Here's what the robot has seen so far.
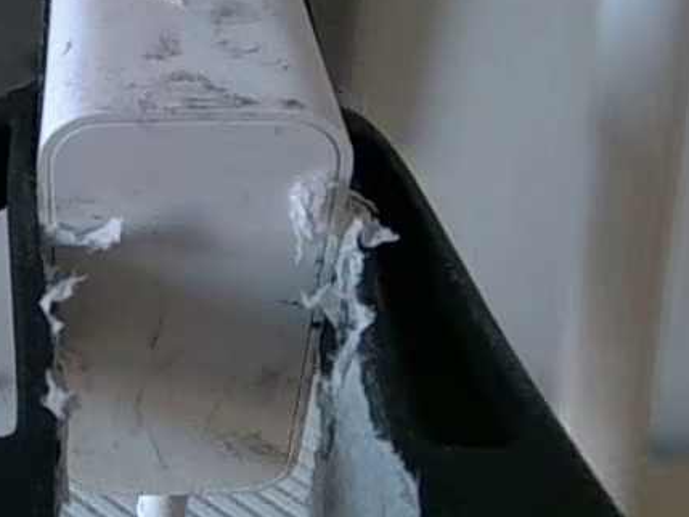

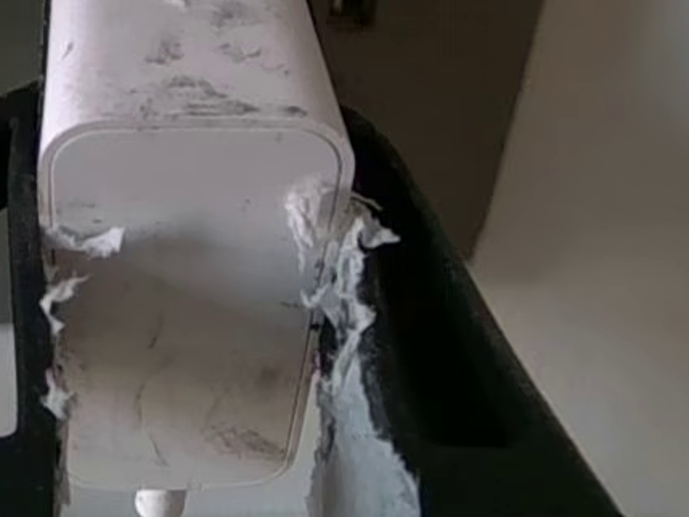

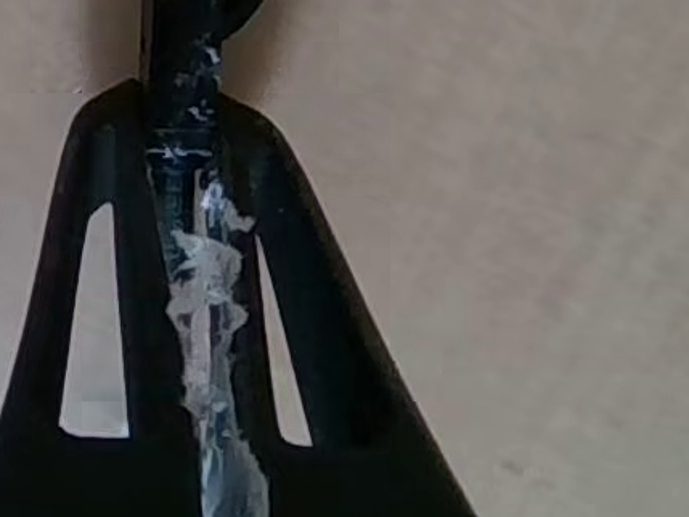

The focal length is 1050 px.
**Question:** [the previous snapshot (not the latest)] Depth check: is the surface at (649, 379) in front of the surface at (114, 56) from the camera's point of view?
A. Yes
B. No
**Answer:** B.

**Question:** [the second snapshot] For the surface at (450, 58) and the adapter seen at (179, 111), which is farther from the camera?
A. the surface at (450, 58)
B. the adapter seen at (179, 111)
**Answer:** A.

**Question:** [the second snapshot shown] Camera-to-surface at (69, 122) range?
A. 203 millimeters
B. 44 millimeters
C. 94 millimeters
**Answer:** C.

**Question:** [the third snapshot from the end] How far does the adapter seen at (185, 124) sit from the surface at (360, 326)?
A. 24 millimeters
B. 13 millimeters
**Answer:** A.

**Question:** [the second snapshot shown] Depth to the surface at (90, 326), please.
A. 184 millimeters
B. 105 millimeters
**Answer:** B.

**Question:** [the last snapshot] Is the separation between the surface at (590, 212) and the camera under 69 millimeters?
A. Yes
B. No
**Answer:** B.

